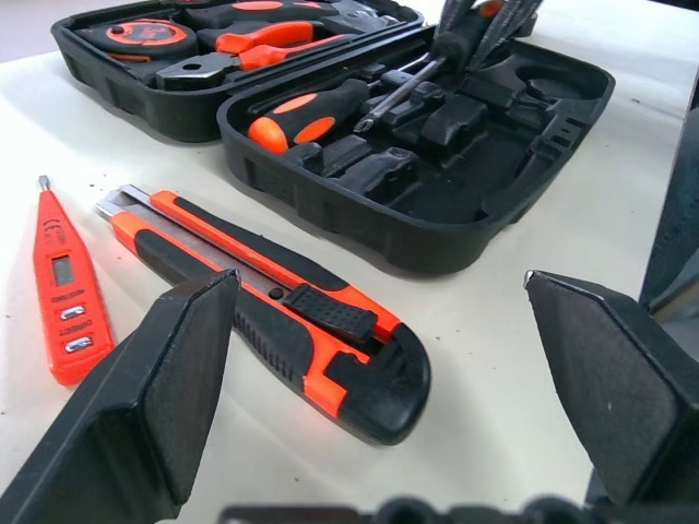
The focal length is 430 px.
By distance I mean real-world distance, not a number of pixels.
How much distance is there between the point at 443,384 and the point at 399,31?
0.26 metres

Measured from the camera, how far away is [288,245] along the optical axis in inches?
7.05

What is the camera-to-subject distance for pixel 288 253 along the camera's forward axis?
157mm

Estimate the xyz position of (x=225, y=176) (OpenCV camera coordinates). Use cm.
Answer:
(-6.0, -4.2, 20.6)

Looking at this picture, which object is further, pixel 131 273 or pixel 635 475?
pixel 131 273

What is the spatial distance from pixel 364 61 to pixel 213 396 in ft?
0.78

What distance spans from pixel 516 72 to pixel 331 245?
0.655 ft

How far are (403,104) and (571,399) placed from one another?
0.20 m

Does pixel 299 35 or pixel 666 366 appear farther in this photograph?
pixel 299 35

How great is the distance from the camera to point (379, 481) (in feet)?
0.37

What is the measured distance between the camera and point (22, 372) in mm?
126

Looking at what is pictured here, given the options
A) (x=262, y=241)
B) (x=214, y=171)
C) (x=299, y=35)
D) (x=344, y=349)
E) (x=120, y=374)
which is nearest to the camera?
(x=120, y=374)

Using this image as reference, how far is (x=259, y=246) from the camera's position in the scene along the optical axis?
6.27 inches

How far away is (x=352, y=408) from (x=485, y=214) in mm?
95

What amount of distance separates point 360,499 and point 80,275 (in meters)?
0.11

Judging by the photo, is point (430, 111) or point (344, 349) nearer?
point (344, 349)

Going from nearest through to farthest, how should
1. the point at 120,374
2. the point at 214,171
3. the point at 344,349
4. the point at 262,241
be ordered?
the point at 120,374 → the point at 344,349 → the point at 262,241 → the point at 214,171

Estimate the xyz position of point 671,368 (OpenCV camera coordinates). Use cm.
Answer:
(4.6, 1.5, 6.1)

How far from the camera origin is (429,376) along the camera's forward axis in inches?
5.02

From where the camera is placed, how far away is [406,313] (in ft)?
0.52

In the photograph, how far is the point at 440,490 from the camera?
112mm

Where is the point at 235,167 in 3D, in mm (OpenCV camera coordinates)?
(-52, -43, 193)

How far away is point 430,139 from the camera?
21.9 cm
